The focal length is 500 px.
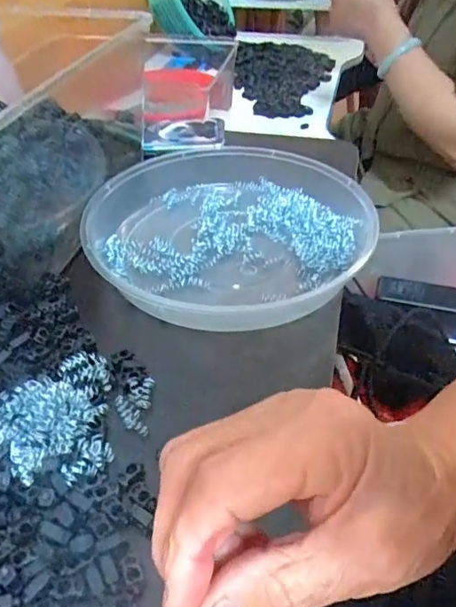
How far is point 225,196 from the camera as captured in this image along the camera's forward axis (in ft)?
1.591

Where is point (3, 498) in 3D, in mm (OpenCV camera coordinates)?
(-113, 98, 254)

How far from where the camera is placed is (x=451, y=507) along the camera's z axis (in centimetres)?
16.8

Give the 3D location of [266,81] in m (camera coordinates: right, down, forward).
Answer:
(0.079, -0.453, 1.009)

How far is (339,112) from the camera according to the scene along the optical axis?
6.011ft

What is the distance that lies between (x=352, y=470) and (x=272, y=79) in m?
1.000

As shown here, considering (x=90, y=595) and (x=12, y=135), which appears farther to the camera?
(x=12, y=135)

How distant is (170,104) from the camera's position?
90.3 centimetres

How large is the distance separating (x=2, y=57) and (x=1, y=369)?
407 millimetres

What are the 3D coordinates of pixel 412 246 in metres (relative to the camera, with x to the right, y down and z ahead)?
(0.262, -0.081, 0.699)

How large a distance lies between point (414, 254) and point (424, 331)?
156 mm

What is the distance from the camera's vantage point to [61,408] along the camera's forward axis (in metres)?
0.290

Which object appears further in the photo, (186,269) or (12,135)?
(186,269)

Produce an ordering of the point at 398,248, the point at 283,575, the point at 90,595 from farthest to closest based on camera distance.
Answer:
the point at 398,248 → the point at 90,595 → the point at 283,575

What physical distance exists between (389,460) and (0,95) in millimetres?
598

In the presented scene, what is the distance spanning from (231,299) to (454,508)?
240 millimetres

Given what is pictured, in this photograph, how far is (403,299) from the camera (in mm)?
657

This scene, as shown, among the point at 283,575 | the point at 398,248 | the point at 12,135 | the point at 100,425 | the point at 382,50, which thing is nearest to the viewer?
the point at 283,575

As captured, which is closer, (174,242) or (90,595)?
(90,595)

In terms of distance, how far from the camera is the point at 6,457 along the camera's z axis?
0.267m

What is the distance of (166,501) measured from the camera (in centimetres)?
16.8

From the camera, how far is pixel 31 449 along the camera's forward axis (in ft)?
0.887
